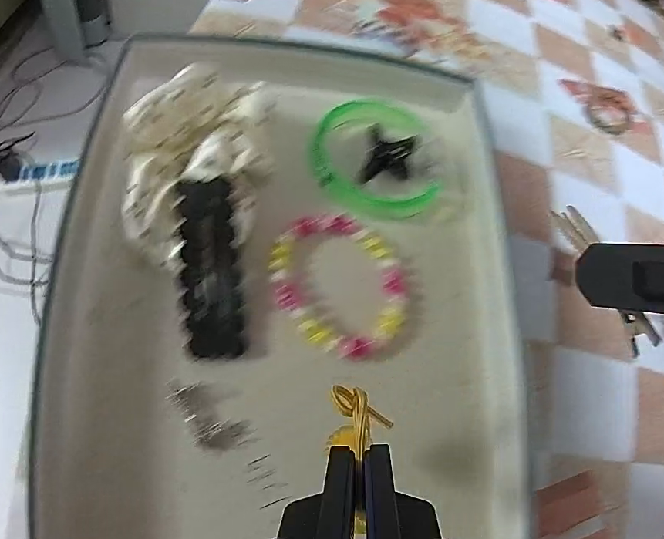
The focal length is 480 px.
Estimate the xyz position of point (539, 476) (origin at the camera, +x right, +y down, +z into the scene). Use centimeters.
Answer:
(11.0, 10.7, 21.7)

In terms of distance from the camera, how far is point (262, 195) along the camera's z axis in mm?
243

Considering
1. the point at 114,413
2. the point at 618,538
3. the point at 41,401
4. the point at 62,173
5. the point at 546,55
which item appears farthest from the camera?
the point at 62,173

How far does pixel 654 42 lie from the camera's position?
442 millimetres

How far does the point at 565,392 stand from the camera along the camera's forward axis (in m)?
0.24

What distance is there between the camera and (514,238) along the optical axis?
0.27 metres

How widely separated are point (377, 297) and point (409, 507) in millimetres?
148

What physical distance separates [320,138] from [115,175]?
11.2 cm

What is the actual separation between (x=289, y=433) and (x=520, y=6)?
0.43 m

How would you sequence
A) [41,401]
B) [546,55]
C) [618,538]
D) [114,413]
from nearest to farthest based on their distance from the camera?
1. [41,401]
2. [114,413]
3. [618,538]
4. [546,55]

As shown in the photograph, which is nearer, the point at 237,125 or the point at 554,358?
the point at 237,125

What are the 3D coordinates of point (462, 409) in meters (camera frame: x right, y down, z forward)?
(0.064, 0.068, 0.221)

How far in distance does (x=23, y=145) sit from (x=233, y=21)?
0.82 metres

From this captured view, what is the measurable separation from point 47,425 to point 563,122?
1.252 feet

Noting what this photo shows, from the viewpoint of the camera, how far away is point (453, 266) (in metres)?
0.25

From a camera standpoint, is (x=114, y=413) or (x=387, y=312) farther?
(x=387, y=312)

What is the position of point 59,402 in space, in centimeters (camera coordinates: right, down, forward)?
(-11.9, 5.3, 17.6)

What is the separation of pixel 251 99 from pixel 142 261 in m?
0.09

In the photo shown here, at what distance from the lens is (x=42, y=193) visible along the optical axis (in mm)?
821

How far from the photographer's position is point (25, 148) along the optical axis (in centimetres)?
85.4

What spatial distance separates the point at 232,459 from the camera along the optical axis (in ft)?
0.62

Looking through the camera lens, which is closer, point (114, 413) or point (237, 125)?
point (114, 413)

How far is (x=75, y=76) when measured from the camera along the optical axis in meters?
0.95
